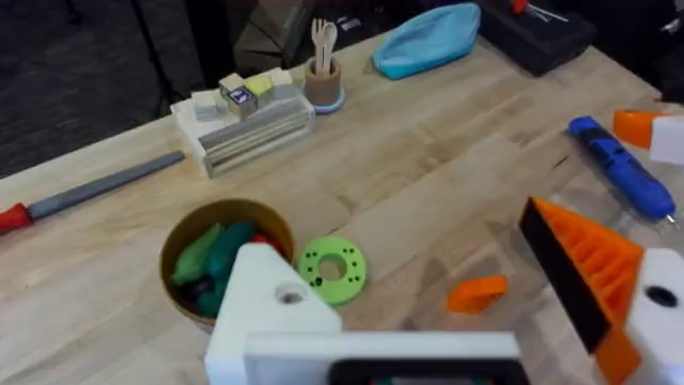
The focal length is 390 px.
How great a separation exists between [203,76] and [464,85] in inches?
53.68

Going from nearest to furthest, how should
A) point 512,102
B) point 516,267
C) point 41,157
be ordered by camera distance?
point 516,267, point 512,102, point 41,157

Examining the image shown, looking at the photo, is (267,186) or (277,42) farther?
(277,42)

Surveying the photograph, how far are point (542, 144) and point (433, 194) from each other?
0.776 feet

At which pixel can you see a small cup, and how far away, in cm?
(323, 79), 60.9 cm

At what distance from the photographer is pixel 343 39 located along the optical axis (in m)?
2.17

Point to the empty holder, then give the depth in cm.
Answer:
(257, 135), 57.6 cm

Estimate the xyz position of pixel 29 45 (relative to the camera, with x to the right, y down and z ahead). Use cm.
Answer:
(-154.5, -75.2, 193.9)

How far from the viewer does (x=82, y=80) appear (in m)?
1.85

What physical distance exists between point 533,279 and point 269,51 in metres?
1.74

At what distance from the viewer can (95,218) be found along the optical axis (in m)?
0.52

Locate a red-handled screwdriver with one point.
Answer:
(87,193)

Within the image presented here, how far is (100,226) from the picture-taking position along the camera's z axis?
20.24 inches

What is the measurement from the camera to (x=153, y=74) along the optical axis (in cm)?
191.5

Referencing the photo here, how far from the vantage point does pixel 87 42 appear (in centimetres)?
199.4

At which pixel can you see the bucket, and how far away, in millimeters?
(226, 257), 400 millimeters

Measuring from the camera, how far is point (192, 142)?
54.0 cm

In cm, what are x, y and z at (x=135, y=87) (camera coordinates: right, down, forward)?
(-97.3, -52.1, 185.7)

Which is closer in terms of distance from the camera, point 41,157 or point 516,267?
point 516,267

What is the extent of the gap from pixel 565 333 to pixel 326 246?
12.71 inches

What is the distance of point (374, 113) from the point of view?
67.3 cm
